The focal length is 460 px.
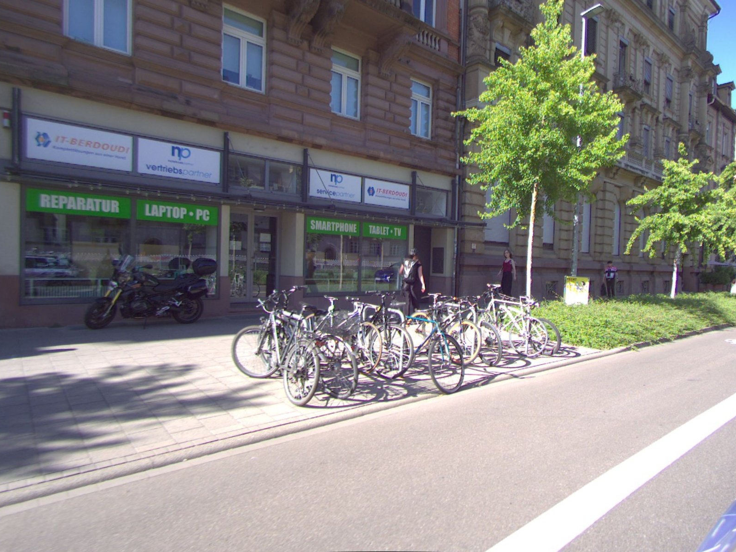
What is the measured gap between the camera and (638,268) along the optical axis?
24.3 metres

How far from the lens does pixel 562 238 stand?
19.7m

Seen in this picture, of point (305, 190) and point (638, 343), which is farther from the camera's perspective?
point (305, 190)

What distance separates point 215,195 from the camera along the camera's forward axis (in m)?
10.4

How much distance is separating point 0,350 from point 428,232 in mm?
11803

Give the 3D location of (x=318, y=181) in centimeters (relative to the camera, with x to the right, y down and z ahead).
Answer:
(-130, -238, 1197)

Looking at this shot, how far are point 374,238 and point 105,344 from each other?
8.71 metres

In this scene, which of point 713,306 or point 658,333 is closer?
point 658,333

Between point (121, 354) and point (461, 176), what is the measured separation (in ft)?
38.8

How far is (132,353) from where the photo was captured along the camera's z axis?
6.67 meters

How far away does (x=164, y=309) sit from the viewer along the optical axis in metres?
8.99

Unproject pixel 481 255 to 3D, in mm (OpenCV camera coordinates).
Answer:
(4048, -722, 16037)

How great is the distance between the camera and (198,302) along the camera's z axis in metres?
9.54

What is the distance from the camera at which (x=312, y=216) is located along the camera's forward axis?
12013 mm

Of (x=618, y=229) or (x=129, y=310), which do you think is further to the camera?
(x=618, y=229)

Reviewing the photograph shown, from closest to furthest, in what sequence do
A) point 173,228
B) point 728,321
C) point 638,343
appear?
1. point 638,343
2. point 728,321
3. point 173,228

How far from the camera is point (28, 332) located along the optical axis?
7896 millimetres

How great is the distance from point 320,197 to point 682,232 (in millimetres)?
13614

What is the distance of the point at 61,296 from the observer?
880 centimetres

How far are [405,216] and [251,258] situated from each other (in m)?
4.76

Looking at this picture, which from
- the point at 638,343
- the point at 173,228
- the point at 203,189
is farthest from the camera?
the point at 173,228

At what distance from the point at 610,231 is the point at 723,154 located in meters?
19.1

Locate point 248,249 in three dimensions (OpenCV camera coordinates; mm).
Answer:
(-3040, -651, 11797)
